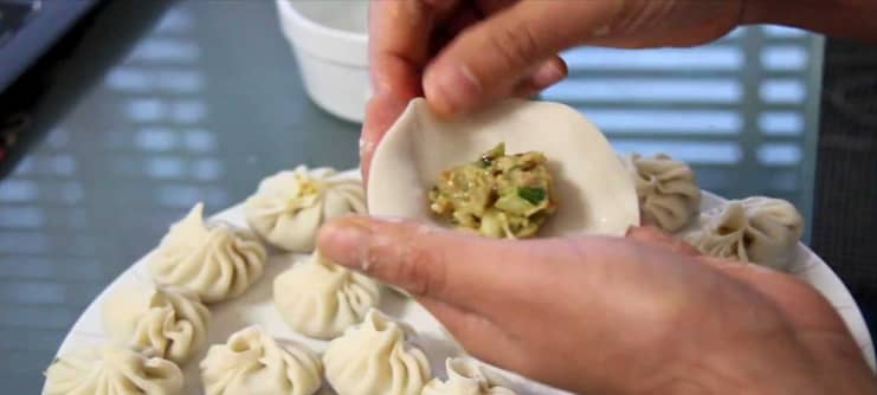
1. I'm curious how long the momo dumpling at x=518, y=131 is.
roughly 8.6 cm
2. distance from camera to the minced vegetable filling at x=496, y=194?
roughly 58.2 cm
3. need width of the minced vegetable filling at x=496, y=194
roughly 3.9 cm
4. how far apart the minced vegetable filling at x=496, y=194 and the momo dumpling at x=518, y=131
roughly 2.7 cm
